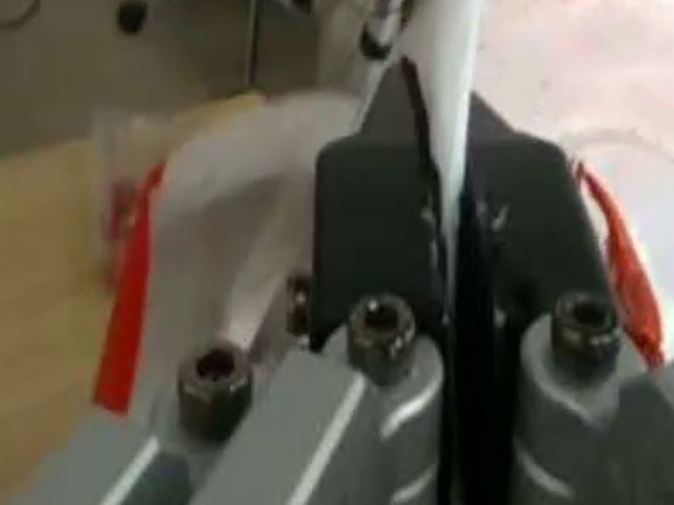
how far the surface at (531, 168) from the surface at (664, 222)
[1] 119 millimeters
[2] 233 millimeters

1

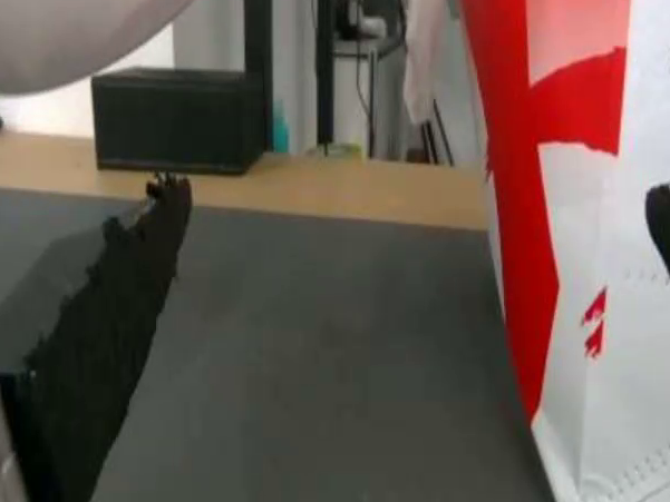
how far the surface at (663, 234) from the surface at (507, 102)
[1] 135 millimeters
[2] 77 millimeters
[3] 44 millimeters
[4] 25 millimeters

1

